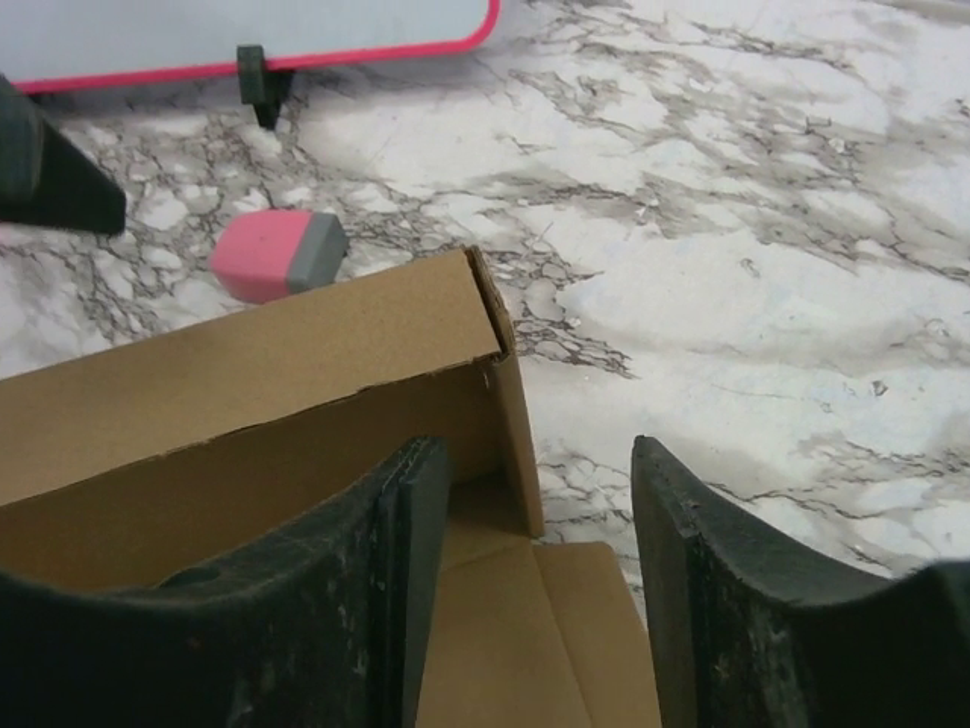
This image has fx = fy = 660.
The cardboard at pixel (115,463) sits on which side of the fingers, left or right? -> Left.
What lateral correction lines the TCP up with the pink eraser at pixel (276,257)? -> 121 mm left.
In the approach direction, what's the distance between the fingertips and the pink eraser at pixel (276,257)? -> 144 mm.
